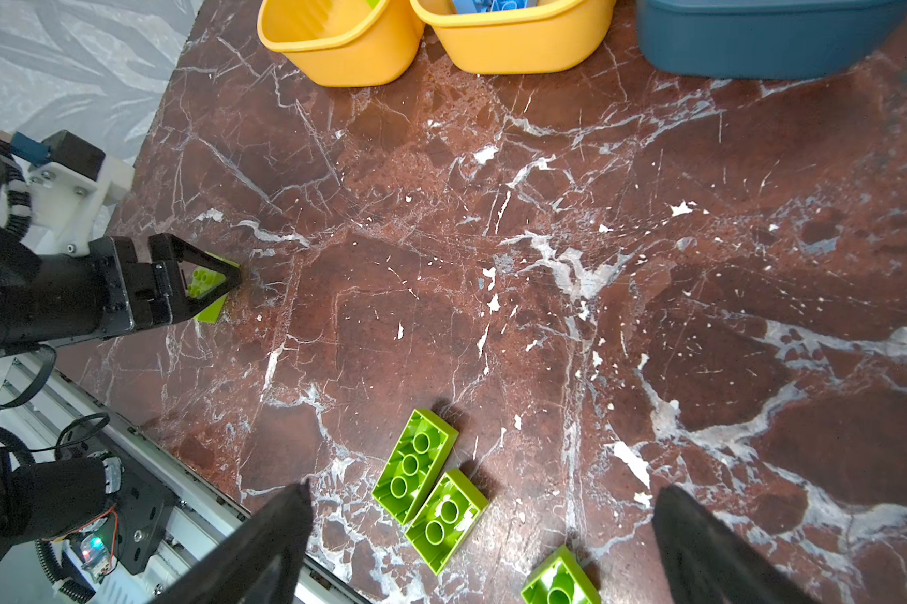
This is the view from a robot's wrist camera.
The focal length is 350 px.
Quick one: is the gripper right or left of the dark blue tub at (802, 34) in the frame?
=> left
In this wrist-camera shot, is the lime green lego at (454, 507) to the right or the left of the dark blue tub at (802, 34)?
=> left
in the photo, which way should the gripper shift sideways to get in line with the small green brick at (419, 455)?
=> left
